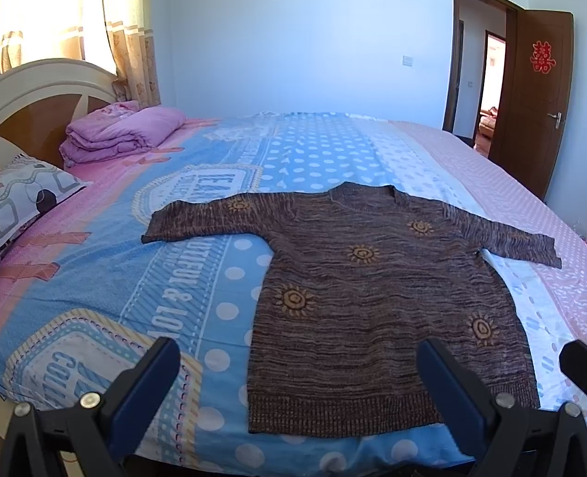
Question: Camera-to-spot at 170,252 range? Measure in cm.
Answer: 46.0

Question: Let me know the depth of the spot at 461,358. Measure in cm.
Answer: 28.9

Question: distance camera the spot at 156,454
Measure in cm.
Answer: 21.2

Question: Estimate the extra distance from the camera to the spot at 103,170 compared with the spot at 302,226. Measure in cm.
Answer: 32.8

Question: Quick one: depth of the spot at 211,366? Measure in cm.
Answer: 29.4

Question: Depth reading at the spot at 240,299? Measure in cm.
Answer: 37.9

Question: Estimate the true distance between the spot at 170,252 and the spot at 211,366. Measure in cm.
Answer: 23.9

